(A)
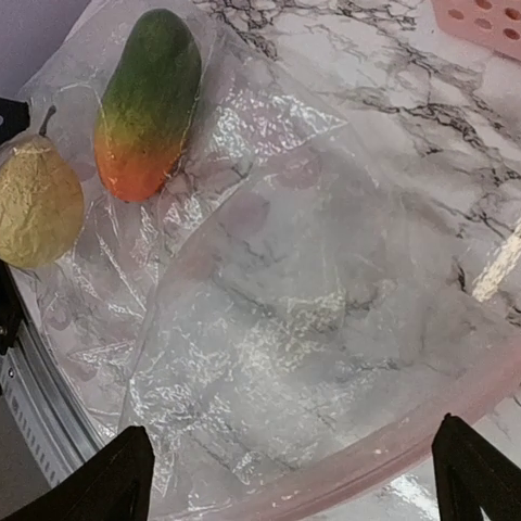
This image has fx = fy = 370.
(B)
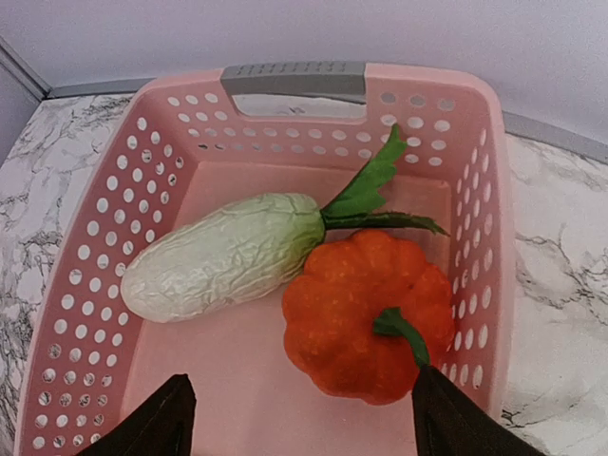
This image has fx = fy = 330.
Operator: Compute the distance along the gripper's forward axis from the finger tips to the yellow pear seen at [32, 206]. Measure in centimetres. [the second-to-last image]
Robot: 12.4 cm.
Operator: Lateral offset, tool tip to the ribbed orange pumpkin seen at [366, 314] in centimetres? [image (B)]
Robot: Right 2.7 cm.
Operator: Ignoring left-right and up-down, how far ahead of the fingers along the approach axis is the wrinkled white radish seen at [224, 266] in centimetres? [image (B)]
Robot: 7.1 cm.
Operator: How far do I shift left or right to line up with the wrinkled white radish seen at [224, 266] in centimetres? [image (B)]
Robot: Left 3.8 cm.
